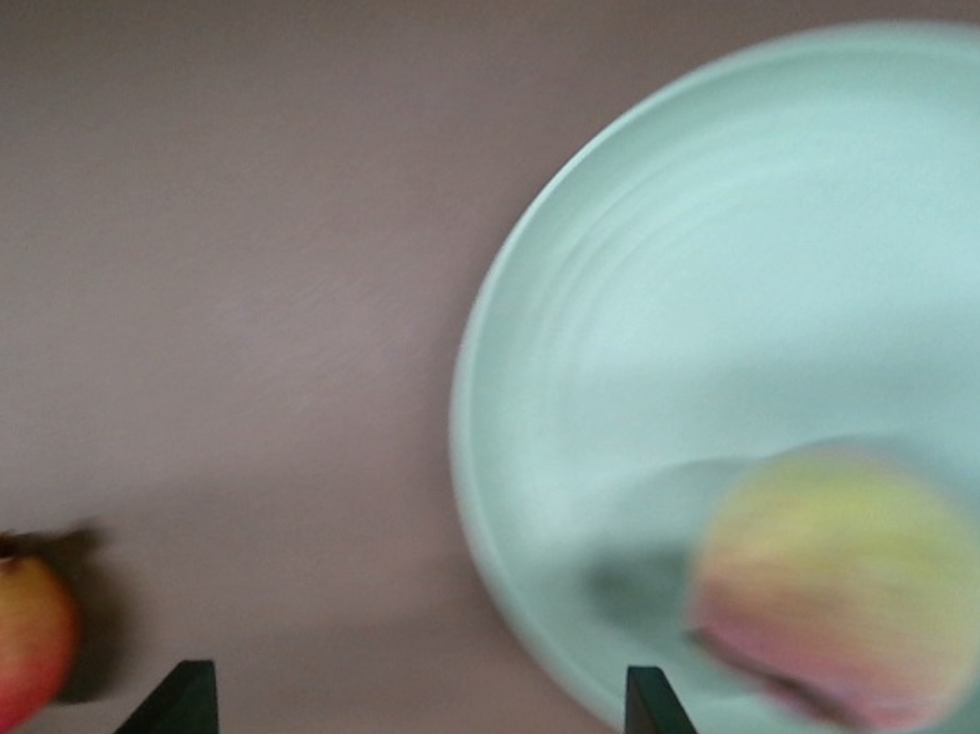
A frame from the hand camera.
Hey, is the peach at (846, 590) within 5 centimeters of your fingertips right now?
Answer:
no
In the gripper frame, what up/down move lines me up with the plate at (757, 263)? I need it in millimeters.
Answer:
106 millimeters up
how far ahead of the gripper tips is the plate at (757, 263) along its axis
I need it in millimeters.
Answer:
78 millimeters
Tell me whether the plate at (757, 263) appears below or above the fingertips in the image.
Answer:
above
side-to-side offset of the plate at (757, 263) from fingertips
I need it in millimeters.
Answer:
106 millimeters to the right
